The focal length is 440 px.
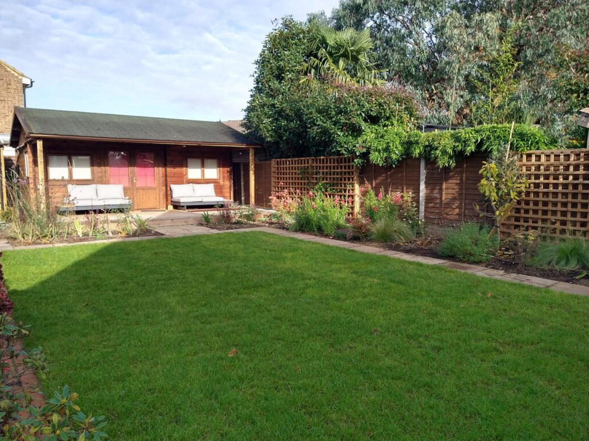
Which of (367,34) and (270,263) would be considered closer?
(270,263)

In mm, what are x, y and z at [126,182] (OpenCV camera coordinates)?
(-5672, -1294, 14790)

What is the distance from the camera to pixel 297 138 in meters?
13.9

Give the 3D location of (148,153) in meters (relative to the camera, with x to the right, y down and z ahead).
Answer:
(-5.06, -2.34, 15.17)

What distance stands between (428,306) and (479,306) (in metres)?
0.49

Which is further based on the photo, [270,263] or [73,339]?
[270,263]

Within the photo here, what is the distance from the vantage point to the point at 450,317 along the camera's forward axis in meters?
3.85

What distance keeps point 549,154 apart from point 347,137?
17.3 ft

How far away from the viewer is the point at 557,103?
14.2 metres

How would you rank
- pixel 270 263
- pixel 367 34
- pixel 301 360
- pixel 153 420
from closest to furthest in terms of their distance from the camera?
pixel 153 420, pixel 301 360, pixel 270 263, pixel 367 34

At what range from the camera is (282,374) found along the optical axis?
9.35 ft

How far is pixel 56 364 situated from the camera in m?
2.99

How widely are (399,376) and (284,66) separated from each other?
44.9 ft

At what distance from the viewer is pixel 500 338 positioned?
340 cm

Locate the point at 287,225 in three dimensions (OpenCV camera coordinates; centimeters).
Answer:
(-17, 13, 1009)

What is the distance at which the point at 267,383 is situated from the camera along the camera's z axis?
8.96 feet

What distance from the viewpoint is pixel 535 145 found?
293 inches

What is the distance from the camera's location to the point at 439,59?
17746 mm

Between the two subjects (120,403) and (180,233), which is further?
(180,233)

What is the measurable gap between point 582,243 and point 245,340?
16.4 ft

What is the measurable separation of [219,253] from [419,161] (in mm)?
5084

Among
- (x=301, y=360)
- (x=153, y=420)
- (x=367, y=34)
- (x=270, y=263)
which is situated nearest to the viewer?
(x=153, y=420)

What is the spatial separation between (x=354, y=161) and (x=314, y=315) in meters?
7.52
